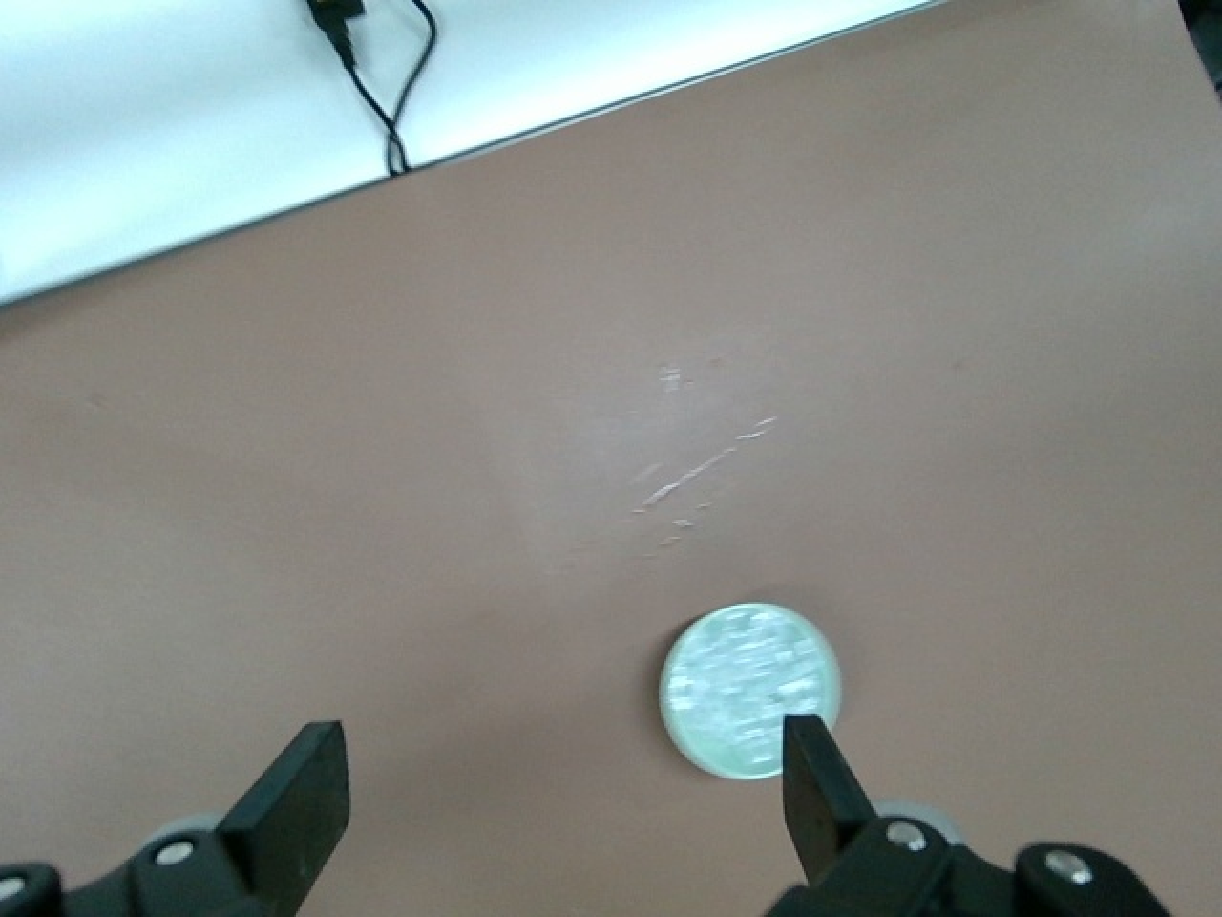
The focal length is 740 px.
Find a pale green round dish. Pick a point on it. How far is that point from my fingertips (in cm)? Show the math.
Where the fingertips would meet: at (566, 730), depth ≈ 16.4 cm
Pale green round dish: at (753, 663), depth ≈ 59.5 cm
Ahead = object depth - fingertip depth = 59.5 - 16.4 = 43.1 cm
Right of the fingertips ≈ 12.2 cm
Down from the fingertips ≈ 10.3 cm
Straight-line distance = √(ahead² + right² + down²) = √(43.1² + 12.2² + 10.3²) = 46.0 cm
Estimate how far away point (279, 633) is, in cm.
60.1
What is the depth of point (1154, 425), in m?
0.675
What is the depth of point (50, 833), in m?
0.576
